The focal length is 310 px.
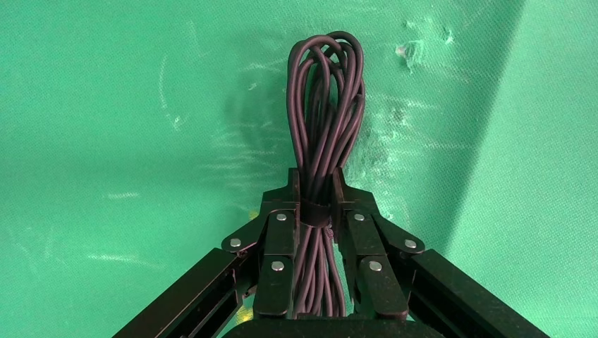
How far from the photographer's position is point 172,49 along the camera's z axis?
170 mm

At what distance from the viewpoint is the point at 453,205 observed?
0.583 feet

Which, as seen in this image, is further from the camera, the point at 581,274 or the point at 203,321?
the point at 581,274

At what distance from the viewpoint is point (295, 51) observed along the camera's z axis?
15.0cm

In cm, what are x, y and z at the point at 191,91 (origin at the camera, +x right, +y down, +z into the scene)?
(-6.1, -4.6, 17.4)

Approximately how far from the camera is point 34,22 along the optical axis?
171 mm

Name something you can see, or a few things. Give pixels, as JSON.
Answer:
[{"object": "data cable", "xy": [322, 134]}]

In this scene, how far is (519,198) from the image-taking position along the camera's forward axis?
17.5 cm

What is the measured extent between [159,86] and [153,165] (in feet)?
0.150

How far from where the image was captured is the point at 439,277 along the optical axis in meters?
0.091

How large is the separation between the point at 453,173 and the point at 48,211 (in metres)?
0.246

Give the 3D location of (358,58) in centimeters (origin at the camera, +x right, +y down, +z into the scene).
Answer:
(2.8, -5.5, 14.8)

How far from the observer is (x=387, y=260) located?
0.094m

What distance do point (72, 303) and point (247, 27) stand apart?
0.207 m

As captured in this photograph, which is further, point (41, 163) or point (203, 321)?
point (41, 163)

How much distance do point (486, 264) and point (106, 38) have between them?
0.843 ft

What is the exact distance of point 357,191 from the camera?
14.4 centimetres
